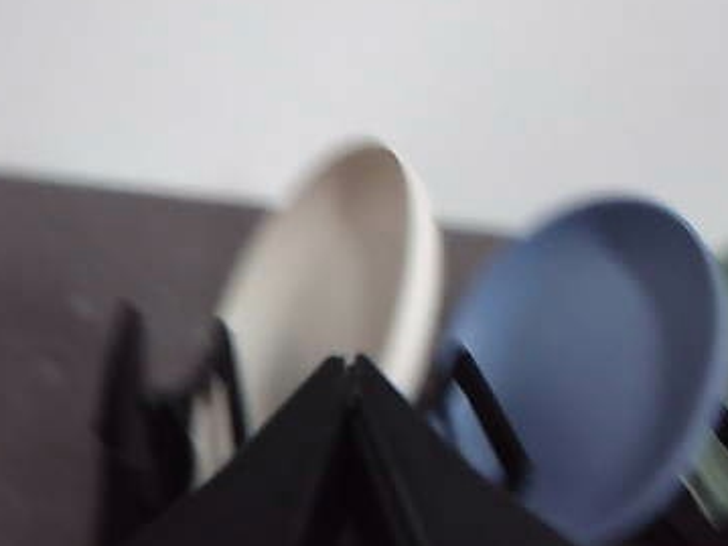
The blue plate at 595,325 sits 41.4cm from the gripper's fingertips.
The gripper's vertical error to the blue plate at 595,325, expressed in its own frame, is 17.3cm down.
